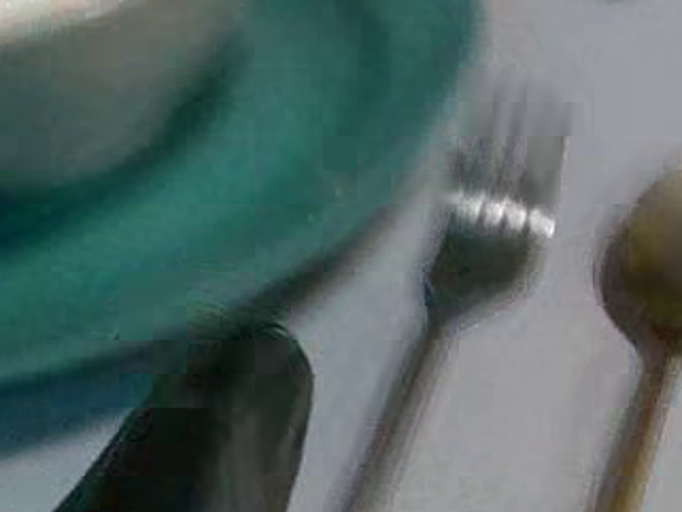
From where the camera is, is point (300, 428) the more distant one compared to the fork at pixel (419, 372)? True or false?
false
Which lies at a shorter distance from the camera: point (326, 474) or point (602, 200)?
Point (326, 474) sits closer.
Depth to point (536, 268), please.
Depth: 17.3 cm.
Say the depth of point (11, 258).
That's 19.5 cm.
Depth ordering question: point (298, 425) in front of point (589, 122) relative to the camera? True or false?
true
